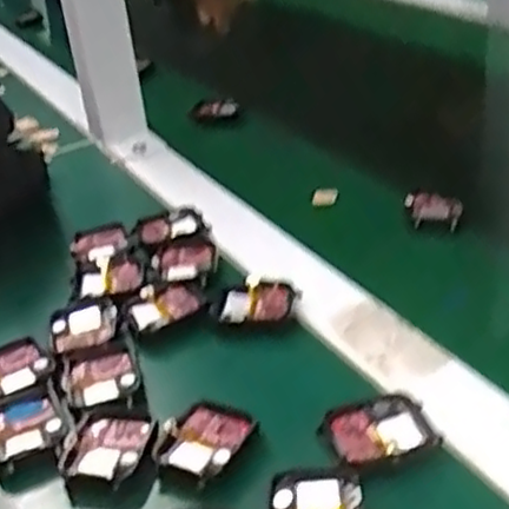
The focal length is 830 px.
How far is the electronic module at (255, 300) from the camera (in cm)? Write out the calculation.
Edges: (215, 301), (299, 297)
True span ≈ 4.6 cm
Apparent span = sqrt((299 - 215)^2 + (301 - 297)^2) = 84 px
Depth = focal length * true span / apparent span = 830 * 4.6 / 84 = 45.5 cm
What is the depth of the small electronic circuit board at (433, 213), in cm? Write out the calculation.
Edges: (404, 206), (463, 211)
True span ≈ 3.7 cm
Apparent span = sqrt((463 - 404)^2 + (211 - 206)^2) = 59 px
Depth = focal length * true span / apparent span = 830 * 3.7 / 59 = 52.1 cm
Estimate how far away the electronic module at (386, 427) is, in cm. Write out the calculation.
Edges: (327, 446), (427, 419)
True span ≈ 4.5 cm
Apparent span = sqrt((427 - 327)^2 + (446 - 419)^2) = 104 px
Depth = focal length * true span / apparent span = 830 * 4.5 / 104 = 35.9 cm
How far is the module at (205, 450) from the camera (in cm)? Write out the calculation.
Edges: (217, 403), (162, 469)
True span ≈ 3.8 cm
Apparent span = sqrt((217 - 162)^2 + (469 - 403)^2) = 86 px
Depth = focal length * true span / apparent span = 830 * 3.8 / 86 = 36.7 cm
